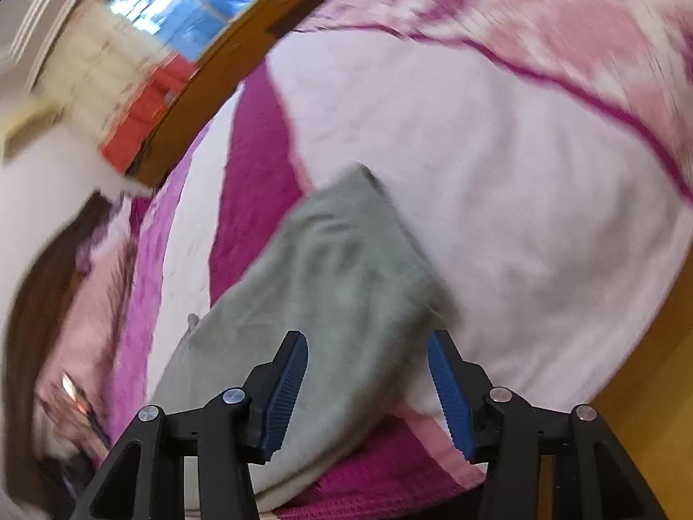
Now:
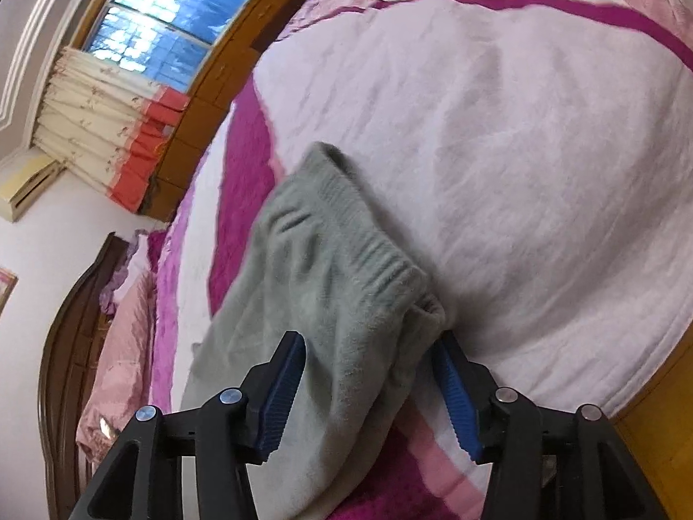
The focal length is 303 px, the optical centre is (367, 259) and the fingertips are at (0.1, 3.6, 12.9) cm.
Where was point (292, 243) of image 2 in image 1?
[330, 244]
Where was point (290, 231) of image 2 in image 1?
[329, 234]
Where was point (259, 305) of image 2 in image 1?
[281, 289]
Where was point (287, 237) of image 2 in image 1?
[325, 238]
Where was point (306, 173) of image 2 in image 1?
[346, 188]
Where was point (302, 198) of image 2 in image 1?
[343, 209]
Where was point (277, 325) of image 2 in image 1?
[306, 307]
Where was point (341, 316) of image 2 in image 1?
[374, 309]
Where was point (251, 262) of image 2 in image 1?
[278, 251]
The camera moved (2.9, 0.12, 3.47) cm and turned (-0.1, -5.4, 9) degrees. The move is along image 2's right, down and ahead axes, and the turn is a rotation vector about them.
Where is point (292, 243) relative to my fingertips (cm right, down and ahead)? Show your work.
In image 1: (330, 244)
Lens distortion: small
With the camera's turn undone = (330, 244) rotated by (0.1, 5.4, -9) degrees = (357, 247)
Shift in x = 357 − 292 = 65 px
Pixels from centre = 357 − 367 = -10 px
Depth = (focal length × move right − pixels from centre × move ahead) ÷ shift = (303 × 2.9 − (-10) × 3.47) ÷ 65 = (878.7 − (-34.7)) ÷ 65 = 913.4 ÷ 65 = 14.1 cm
Right of the camera = (x − centre x) × depth ÷ focal length = (292 − 367) × 14.1 ÷ 303 = -3.5 cm
Down from the camera = (y − centre y) × depth ÷ focal length = (243 − 259) × 14.1 ÷ 303 = -0.7 cm
From the fingertips = (right, down, depth) − fingertips = (-3.5, -0.7, 14.1) − (0.1, 3.6, 12.9) = (-3.6, -4.3, 1.2) cm
Between the fingers? no
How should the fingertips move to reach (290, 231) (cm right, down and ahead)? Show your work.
In image 1: (329, 234)
Lens distortion: small
With the camera's turn undone = (329, 234) rotated by (0.1, 5.4, -9) degrees = (354, 238)
Shift in x = 354 − 290 = 64 px
Pixels from centre = 354 − 367 = -13 px
Depth = (focal length × move right − pixels from centre × move ahead) ÷ shift = (303 × 2.9 − (-13) × 3.47) ÷ 64 = (878.7 − (-45.11)) ÷ 64 = 923.81 ÷ 64 = 14.4 cm
Right of the camera = (x − centre x) × depth ÷ focal length = (290 − 367) × 14.4 ÷ 303 = -3.7 cm
Down from the camera = (y − centre y) × depth ÷ focal length = (231 − 259) × 14.4 ÷ 303 = -1.3 cm
From the fingertips = (right, down, depth) − fingertips = (-3.7, -1.3, 14.4) − (0.1, 3.6, 12.9) = (-3.8, -4.9, 1.5) cm
Between the fingers? no
